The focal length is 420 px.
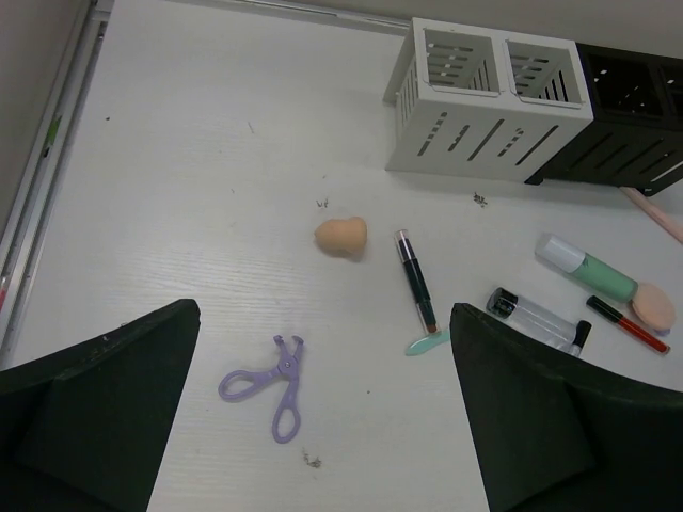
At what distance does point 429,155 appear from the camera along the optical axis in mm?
482

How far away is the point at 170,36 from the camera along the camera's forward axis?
53.5 cm

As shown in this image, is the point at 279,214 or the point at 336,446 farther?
the point at 279,214

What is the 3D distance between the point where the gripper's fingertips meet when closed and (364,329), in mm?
297

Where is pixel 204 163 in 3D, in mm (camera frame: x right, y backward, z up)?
(-153, -478, 114)

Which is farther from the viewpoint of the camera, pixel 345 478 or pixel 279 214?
pixel 279 214

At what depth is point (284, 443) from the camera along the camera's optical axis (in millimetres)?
389

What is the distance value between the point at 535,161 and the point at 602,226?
137 mm

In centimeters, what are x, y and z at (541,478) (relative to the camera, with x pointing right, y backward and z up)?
(4.1, -8.2, -4.3)

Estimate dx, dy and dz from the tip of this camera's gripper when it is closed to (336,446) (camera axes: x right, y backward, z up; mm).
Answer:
(5, -247, -159)

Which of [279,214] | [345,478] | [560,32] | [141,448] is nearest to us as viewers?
[141,448]

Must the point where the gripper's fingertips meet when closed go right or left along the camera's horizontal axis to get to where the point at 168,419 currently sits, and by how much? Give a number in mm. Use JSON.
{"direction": "left", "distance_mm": 45}

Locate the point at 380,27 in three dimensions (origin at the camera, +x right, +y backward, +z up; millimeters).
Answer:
(64, -612, 348)

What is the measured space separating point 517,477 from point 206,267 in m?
0.389

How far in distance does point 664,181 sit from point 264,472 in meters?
0.586

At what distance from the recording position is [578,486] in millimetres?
71

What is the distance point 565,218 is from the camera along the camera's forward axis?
1.734 feet

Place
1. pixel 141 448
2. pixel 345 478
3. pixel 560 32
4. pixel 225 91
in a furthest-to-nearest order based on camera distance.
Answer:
pixel 560 32
pixel 225 91
pixel 345 478
pixel 141 448

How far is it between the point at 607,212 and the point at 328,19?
47.1cm

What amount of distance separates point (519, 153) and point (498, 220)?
83 millimetres

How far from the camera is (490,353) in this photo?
10.9 cm

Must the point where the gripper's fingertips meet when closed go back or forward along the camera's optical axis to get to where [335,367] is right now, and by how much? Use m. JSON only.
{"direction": "forward", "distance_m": 0.272}

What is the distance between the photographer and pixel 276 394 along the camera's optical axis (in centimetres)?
40.4

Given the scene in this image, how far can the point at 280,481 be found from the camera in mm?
379

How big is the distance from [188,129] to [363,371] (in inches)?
13.49

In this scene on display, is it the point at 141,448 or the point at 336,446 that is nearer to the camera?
the point at 141,448

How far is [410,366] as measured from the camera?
0.433m
